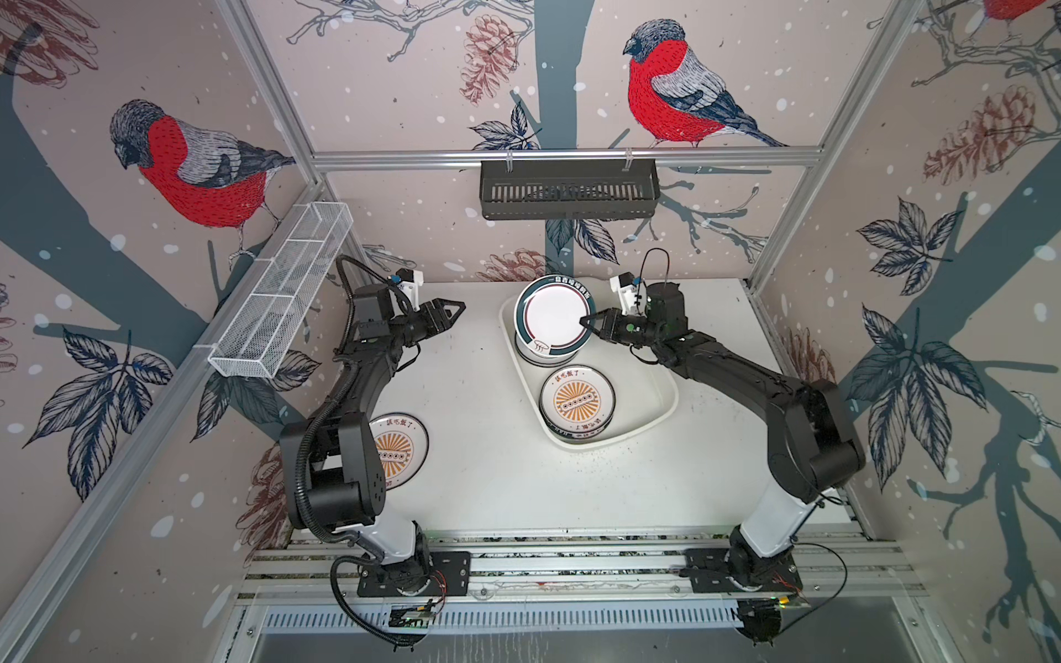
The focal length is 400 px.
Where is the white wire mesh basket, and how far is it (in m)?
(282, 282), 0.812 m
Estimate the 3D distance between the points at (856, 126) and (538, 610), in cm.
117.0
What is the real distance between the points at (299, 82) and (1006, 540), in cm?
145.0
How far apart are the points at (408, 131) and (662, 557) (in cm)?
105.7
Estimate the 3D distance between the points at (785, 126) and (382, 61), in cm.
88.1
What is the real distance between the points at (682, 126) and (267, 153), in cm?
90.3
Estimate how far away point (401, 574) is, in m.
0.685
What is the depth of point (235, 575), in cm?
75.4
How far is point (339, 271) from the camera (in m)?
0.694
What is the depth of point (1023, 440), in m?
0.554
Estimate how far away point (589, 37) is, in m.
0.792
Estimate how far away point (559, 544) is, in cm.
80.2
